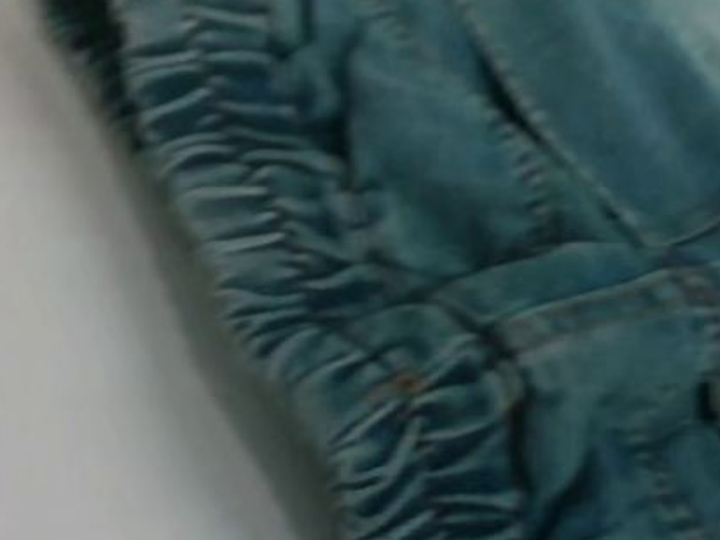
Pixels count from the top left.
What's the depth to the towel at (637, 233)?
not found
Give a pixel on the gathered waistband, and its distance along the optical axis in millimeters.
(369, 360), 219 mm
